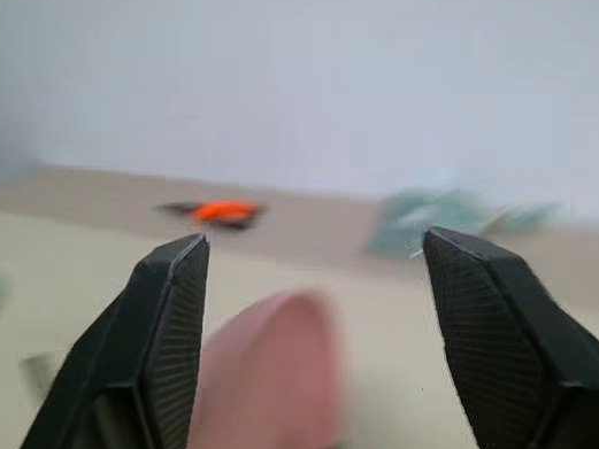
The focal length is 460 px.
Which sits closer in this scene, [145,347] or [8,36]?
[145,347]

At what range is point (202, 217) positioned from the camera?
61.8 cm

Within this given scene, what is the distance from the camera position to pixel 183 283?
0.076 m

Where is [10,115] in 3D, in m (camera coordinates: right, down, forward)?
(-0.561, -0.213, 0.840)

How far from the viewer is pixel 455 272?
0.085 meters

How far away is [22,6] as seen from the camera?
0.758m

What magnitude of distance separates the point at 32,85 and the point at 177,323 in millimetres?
914

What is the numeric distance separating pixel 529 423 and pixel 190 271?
0.188 ft

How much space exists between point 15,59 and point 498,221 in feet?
2.783

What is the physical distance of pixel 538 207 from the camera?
0.574m

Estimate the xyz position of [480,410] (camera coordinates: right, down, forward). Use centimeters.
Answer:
(2.9, 3.0, 7.6)

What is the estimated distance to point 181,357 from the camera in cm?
7.2

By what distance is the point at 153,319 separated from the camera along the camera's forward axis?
63 mm

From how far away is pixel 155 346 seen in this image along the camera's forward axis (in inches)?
2.40

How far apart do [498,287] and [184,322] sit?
50 millimetres

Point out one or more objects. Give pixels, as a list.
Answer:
- plate (266, 396)
